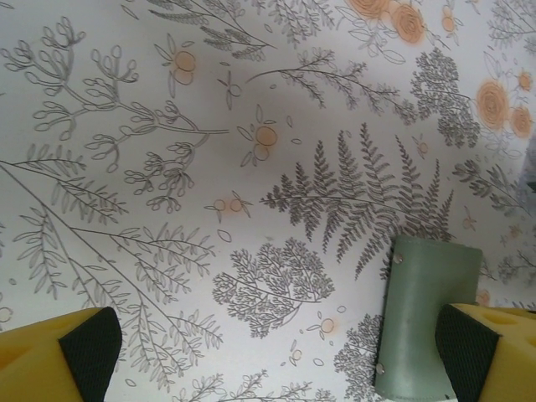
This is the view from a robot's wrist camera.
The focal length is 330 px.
Determine the vertical component, in the gripper camera image, of the closed card holder at [427, 322]'s offset from the gripper's pointing line. Measure in cm. Tell me briefly.
=> I'd say 9.1 cm down.
For alignment with the closed card holder at [427, 322], what lateral step should the arm take, in cm? Tell me briefly.
=> 10.0 cm right, approximately.
How far must I push the gripper forward so the fingertips line up with the closed card holder at [427, 322], in cm? Tell me briefly.
=> Estimated 8.7 cm.
